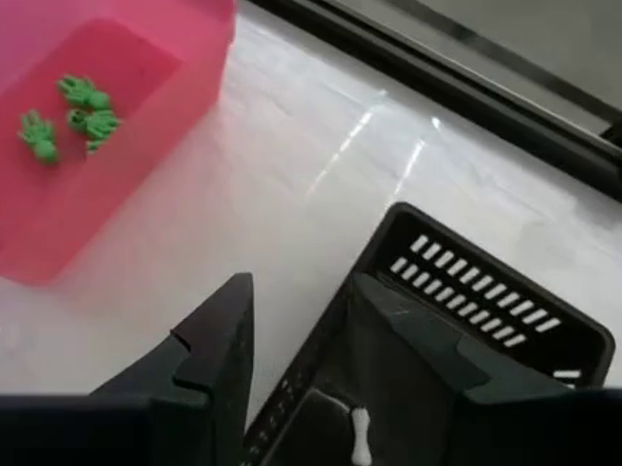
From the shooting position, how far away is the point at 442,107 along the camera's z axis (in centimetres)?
31.7

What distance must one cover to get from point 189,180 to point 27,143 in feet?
0.30

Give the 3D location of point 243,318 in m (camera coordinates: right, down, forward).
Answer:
(-0.012, 0.015, 0.083)

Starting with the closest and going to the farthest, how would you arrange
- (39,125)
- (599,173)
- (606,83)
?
(39,125) < (599,173) < (606,83)

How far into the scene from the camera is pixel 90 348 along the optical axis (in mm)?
224

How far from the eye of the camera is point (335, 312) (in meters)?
0.20

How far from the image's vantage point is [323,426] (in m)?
0.23

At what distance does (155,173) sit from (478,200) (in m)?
0.20

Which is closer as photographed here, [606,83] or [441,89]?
[441,89]

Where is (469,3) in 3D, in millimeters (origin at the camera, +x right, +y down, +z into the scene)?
(528, -769, 1583)

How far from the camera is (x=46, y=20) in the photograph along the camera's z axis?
0.878 feet

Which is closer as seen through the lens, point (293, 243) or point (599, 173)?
point (293, 243)

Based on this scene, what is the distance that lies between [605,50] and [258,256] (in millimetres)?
1770

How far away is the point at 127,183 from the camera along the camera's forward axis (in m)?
0.24

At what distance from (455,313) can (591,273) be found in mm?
95

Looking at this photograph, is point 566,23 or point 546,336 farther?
point 566,23

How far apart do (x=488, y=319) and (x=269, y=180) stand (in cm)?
14.0

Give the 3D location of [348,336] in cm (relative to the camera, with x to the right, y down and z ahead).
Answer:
(1.8, 5.3, 24.4)

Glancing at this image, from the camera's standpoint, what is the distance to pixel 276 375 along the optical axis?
235 mm

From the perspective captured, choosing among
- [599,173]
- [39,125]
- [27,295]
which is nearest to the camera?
[27,295]

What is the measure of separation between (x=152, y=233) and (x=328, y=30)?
0.18 m

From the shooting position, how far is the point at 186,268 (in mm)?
248

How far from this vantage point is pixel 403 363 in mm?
79
